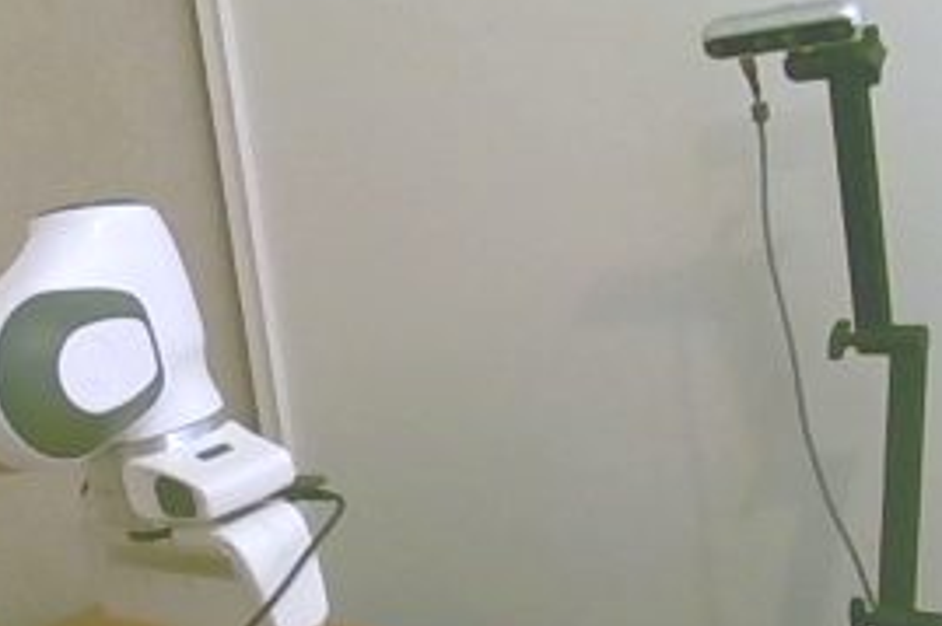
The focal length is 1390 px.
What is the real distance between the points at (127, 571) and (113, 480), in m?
0.095
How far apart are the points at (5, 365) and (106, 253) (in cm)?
10.1
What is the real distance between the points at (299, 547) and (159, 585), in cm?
11.6
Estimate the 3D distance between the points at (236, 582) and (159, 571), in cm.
7.9
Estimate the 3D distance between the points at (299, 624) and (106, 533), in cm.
16.7
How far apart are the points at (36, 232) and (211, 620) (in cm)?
23.7
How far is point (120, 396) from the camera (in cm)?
70.6
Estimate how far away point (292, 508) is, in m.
0.757
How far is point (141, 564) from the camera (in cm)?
83.2
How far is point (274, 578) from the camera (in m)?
0.738
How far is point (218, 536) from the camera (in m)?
0.741
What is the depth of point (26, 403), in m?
0.671
